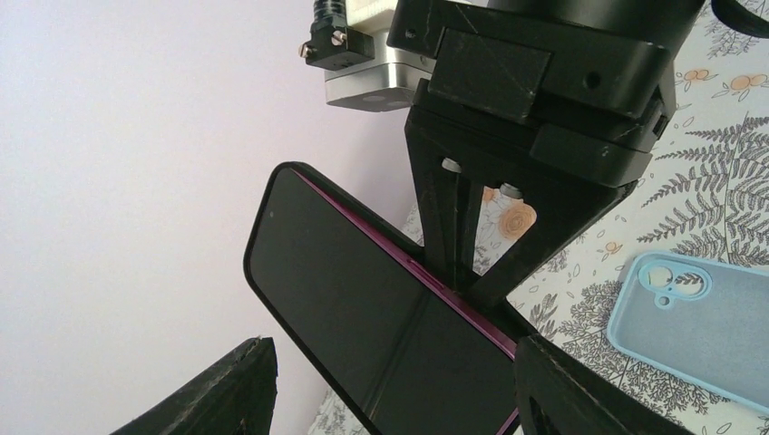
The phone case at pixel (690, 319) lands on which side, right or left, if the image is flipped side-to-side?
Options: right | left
left
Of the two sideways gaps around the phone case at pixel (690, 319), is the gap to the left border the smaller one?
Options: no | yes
no
